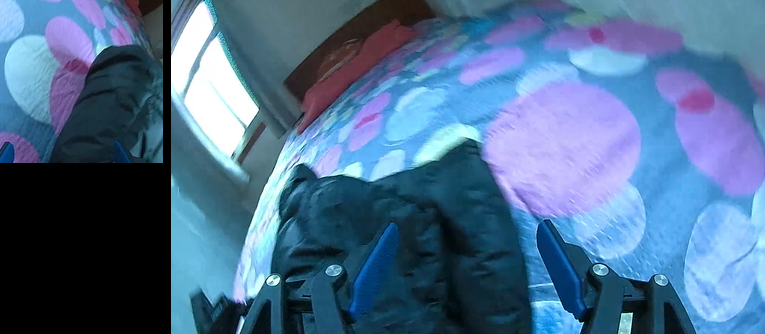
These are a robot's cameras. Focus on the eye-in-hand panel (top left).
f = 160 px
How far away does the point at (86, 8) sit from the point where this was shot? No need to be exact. Estimated at 39 cm.
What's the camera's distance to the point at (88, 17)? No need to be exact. I'd say 37 cm.
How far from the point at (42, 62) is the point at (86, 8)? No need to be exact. It comes to 26 cm.
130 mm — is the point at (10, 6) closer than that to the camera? nope
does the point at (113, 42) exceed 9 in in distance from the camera yep
